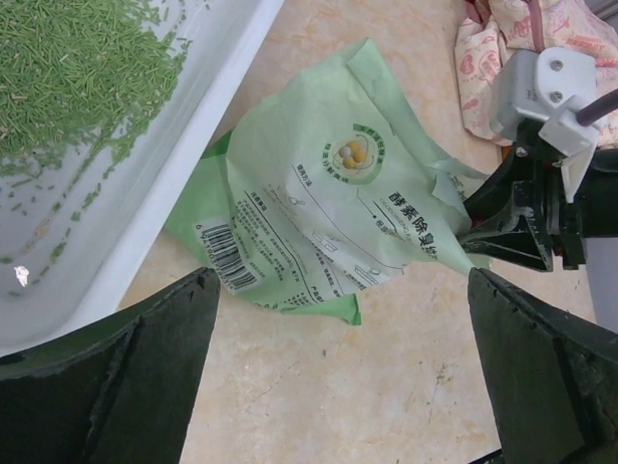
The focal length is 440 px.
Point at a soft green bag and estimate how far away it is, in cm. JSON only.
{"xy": [324, 193], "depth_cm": 30.6}
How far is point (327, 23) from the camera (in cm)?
54.9
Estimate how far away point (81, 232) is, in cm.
34.6
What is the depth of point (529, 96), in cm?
21.1
